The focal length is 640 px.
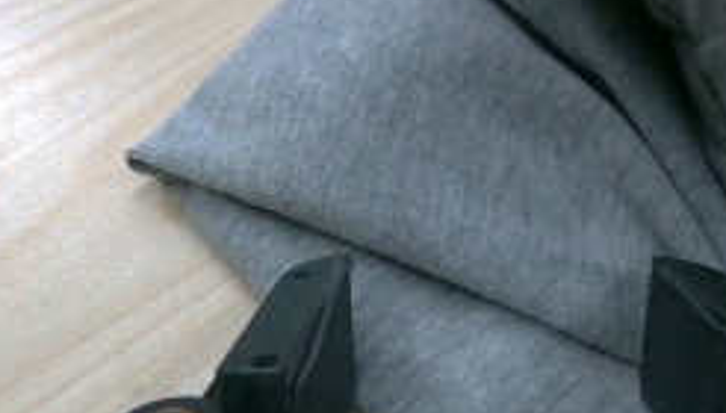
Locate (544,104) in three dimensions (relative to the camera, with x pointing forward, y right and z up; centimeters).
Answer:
(12.1, 3.5, 1.9)

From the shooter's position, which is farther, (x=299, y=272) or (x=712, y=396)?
(x=299, y=272)

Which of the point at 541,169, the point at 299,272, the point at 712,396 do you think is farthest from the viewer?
the point at 541,169

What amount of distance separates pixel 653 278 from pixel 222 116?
79 millimetres

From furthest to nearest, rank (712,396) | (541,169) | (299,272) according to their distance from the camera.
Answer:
(541,169)
(299,272)
(712,396)

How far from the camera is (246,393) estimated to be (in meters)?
0.068

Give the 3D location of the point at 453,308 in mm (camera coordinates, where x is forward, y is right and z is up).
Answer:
(100, 14, -16)

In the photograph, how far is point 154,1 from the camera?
17.0cm

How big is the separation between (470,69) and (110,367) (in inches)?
3.34

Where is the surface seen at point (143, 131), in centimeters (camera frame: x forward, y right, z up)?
(14.6, -4.6, 1.6)

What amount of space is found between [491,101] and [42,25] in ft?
0.360

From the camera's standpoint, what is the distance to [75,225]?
132mm

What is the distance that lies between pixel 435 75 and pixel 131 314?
71 mm

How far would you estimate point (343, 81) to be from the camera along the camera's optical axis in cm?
12.2

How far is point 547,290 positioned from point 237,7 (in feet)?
0.366

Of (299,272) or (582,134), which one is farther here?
(582,134)

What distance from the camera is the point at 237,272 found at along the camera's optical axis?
111 millimetres

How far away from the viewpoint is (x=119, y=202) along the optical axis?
0.135 m

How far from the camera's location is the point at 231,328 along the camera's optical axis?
11.9 centimetres

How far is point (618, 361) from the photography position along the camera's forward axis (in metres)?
0.094

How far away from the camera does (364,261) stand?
0.108 m

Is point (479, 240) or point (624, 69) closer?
point (479, 240)
